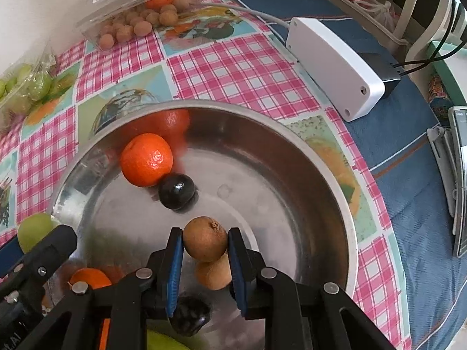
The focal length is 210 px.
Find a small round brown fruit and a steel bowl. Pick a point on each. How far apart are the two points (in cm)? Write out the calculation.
Small round brown fruit: at (204, 237), depth: about 10.9 cm
Steel bowl: at (259, 180), depth: about 15.2 cm
Difference across the image: about 5.1 cm
Depth difference = 15.2 - 10.9 = 4.3 cm
Distance = sqrt(difference across the image^2 + depth difference^2) = sqrt(5.1^2 + 4.3^2) = 6.7 cm
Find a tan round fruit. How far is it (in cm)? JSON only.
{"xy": [214, 276], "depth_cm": 12.1}
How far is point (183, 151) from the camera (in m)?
0.17
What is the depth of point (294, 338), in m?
0.04
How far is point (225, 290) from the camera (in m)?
0.14
